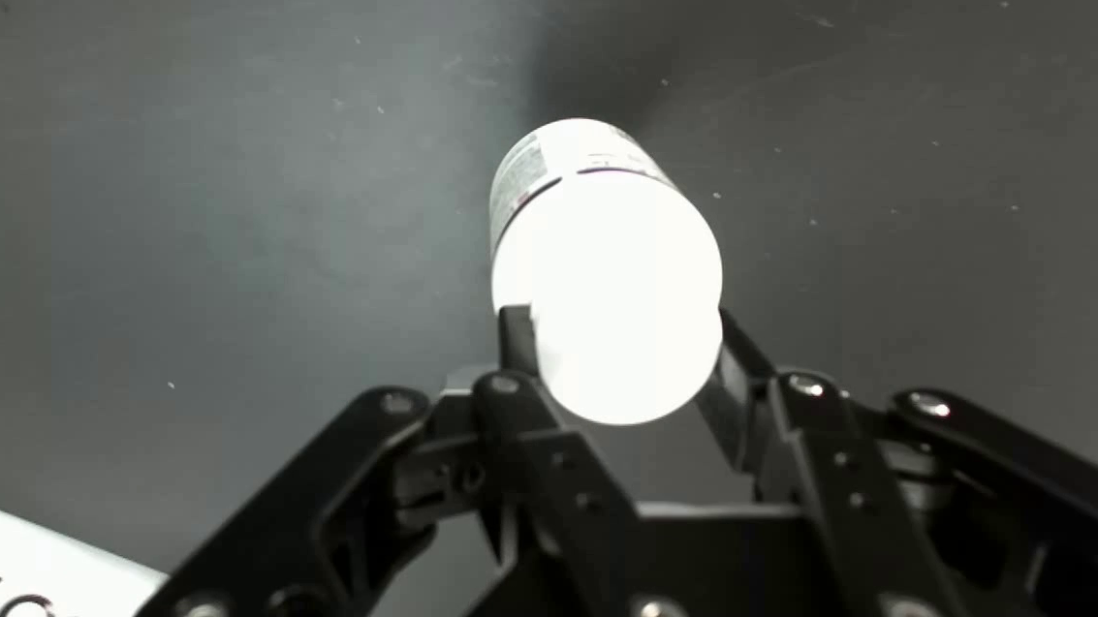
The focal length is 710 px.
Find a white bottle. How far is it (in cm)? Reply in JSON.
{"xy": [608, 260], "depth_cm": 15.8}
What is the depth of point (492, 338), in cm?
35.1
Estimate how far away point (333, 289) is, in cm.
34.3
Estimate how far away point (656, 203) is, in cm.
16.1
